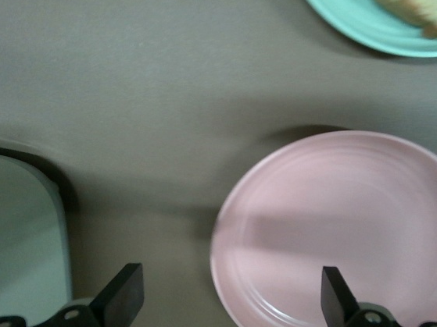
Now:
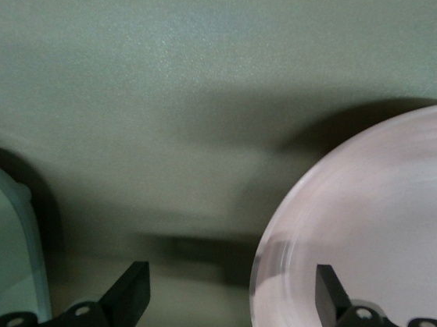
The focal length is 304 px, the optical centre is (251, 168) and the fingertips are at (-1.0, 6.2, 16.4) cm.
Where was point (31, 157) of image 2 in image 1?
[60, 162]
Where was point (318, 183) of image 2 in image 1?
[270, 169]
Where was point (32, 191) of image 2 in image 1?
[59, 186]
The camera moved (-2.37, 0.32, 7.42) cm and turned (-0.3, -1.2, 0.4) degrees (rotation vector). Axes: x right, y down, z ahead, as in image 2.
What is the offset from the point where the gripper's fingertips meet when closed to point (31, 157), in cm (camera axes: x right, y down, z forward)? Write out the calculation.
In image 1: (60, 162)
Lens distortion: small
Corrected for the turn = (60, 162) rotated by (0.3, 1.2, -0.4) degrees = (69, 162)
Parallax in x = 69 - 31 = 38 px
Pixels from centre = 69 - 251 = -182 px
Depth = (focal length · move right - pixels from centre · move ahead) / parallax = (304 · (-2.37) - (-182) · 7.42) / 38 = (-720.48 - (-1350.44)) / 38 = 629.96 / 38 = 16.6 cm
Right of the camera ≈ -12.2 cm
Down from the camera ≈ -0.6 cm
Offset = (right, down, depth) - fingertips = (-12.2, -0.6, 16.6) - (-1.0, 6.2, 16.4) = (-11.2, -6.8, 0.2) cm
Between the fingers? no
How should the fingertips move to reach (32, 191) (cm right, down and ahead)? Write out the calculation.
In image 1: (59, 186)
Lens distortion: small
Corrected for the turn = (59, 186) rotated by (0.3, 1.2, -0.4) degrees = (68, 185)
Parallax in x = 68 - 32 = 36 px
Pixels from centre = 68 - 251 = -183 px
Depth = (focal length · move right - pixels from centre · move ahead) / parallax = (304 · (-2.37) - (-183) · 7.42) / 36 = (-720.48 - (-1357.86)) / 36 = 637.38 / 36 = 17.7 cm
Right of the camera ≈ -12.9 cm
Down from the camera ≈ 1.4 cm
Offset = (right, down, depth) - fingertips = (-12.9, 1.4, 17.7) - (-1.0, 6.2, 16.4) = (-11.9, -4.8, 1.3) cm
Between the fingers? no
